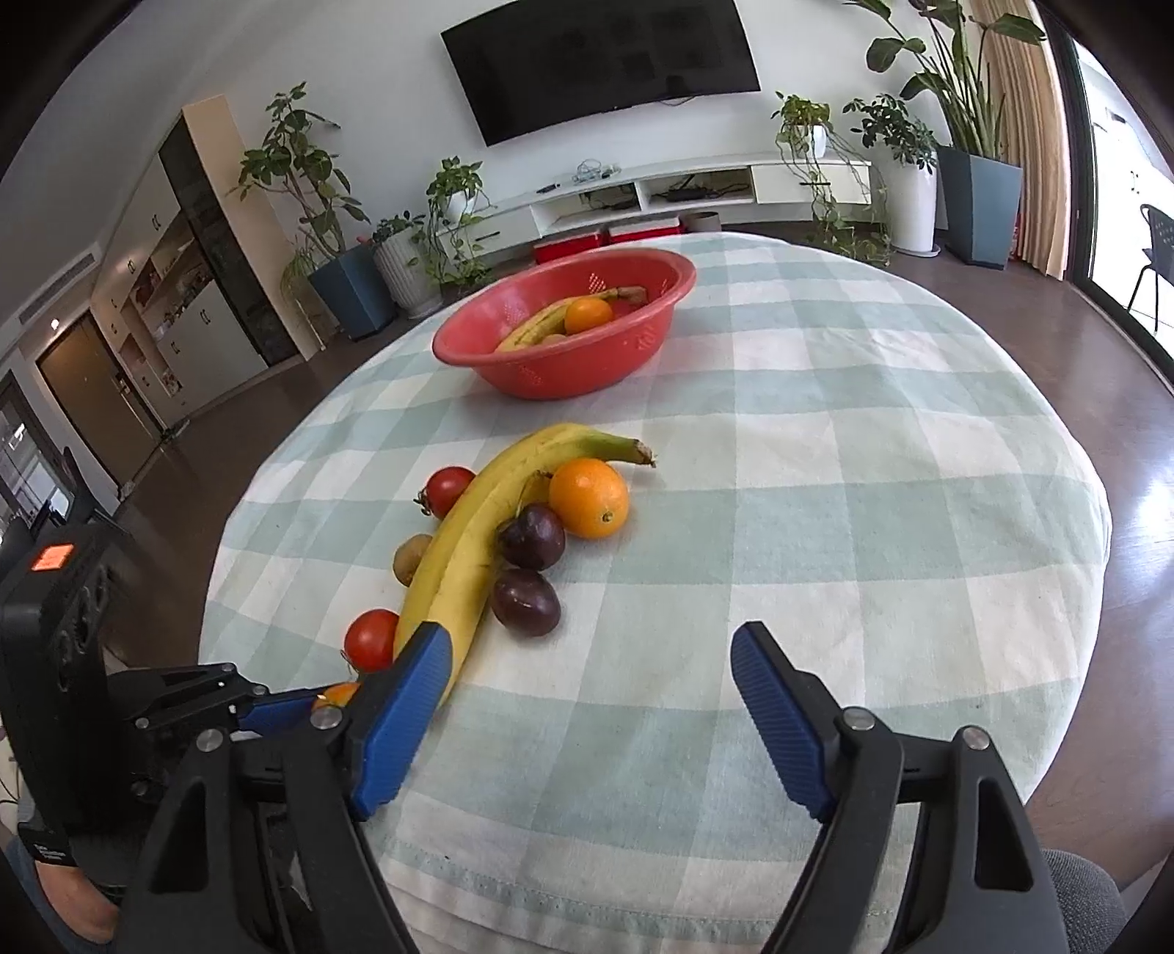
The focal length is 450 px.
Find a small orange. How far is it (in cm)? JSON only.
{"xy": [588, 494], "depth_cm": 19.2}
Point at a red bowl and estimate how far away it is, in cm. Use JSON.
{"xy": [593, 359], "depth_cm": 25.7}
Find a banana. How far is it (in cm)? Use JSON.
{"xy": [450, 588], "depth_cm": 17.6}
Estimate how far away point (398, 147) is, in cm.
166.1
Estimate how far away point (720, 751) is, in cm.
13.0
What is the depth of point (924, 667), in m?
0.123
